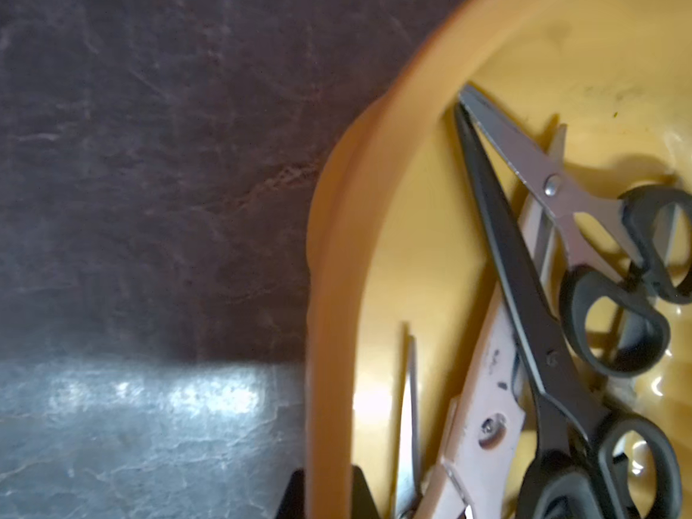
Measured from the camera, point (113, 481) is 5 in away.
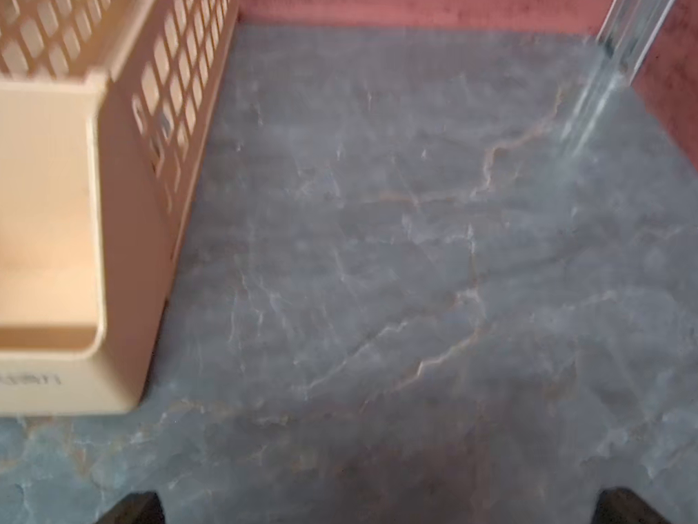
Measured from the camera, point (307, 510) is 7 in away.
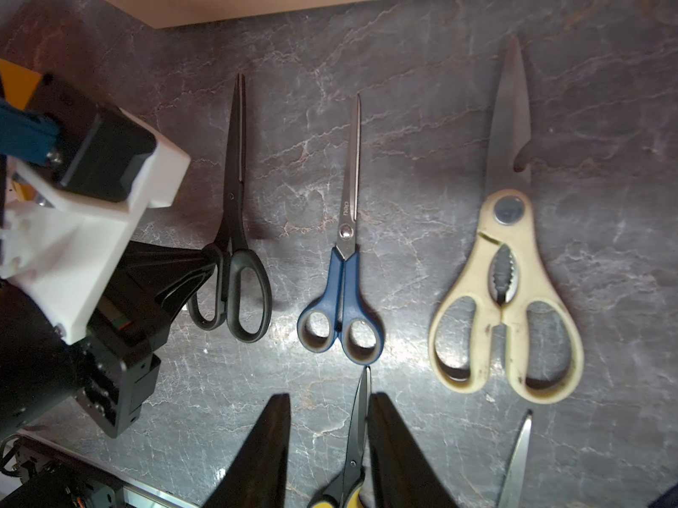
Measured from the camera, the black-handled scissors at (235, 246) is 8 in away.
